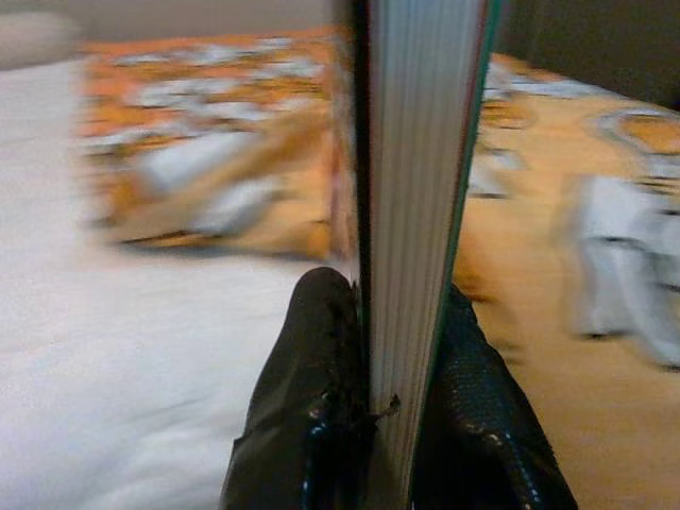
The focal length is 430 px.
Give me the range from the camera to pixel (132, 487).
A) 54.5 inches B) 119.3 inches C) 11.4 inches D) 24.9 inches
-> C) 11.4 inches
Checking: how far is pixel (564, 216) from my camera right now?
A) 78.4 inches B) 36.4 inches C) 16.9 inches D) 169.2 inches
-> C) 16.9 inches
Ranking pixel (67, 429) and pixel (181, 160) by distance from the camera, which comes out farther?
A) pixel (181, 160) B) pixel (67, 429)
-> A) pixel (181, 160)
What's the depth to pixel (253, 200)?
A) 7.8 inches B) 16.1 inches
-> B) 16.1 inches
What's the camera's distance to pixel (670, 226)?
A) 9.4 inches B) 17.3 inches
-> B) 17.3 inches
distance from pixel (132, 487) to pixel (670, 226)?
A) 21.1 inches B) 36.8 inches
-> A) 21.1 inches
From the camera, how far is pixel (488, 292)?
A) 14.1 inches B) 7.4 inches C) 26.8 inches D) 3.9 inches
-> A) 14.1 inches
